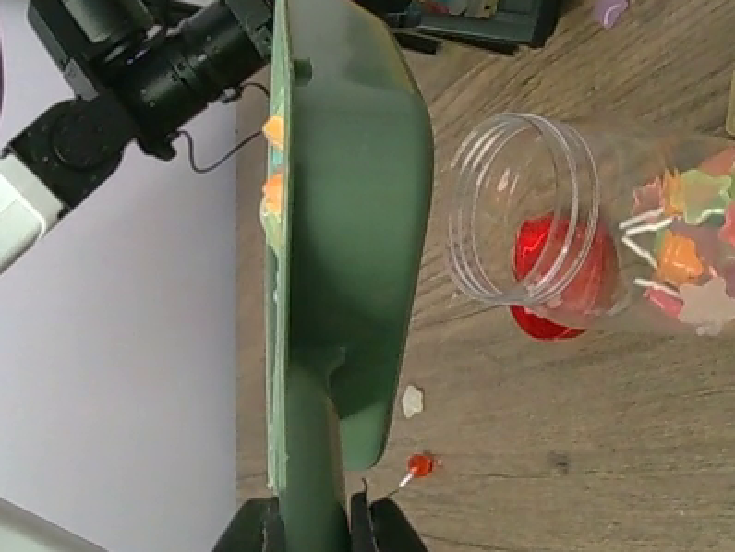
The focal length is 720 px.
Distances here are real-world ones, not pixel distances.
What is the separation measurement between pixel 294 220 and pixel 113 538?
2.607ft

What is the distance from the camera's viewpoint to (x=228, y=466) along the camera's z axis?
87.2 centimetres

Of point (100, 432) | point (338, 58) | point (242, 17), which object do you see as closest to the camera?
point (338, 58)

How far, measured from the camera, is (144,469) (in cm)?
82.3

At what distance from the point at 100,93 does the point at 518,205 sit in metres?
0.326

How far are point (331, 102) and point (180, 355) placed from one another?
0.812 meters

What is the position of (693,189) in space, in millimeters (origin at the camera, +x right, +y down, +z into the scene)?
(121, -32, 279)

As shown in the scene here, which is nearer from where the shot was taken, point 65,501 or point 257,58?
point 257,58

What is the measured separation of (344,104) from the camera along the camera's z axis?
10.9 cm

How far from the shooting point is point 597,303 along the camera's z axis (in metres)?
0.245

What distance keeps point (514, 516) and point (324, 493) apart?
1.139 ft

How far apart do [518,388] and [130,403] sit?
1.846 feet

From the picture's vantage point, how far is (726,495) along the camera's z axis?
300 mm

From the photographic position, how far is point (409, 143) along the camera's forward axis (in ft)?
0.363

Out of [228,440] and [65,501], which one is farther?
[228,440]

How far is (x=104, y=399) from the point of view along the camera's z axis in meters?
0.820

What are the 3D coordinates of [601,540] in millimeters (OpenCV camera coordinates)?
(111, 126, 353)

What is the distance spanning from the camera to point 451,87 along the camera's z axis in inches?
19.65

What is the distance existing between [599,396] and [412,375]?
0.561 ft

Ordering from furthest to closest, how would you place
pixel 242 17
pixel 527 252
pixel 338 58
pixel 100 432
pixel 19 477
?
pixel 100 432
pixel 19 477
pixel 242 17
pixel 527 252
pixel 338 58

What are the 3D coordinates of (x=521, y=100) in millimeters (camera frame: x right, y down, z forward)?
(90, -103, 433)

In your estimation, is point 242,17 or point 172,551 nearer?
point 242,17

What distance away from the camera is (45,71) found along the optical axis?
2.920 ft
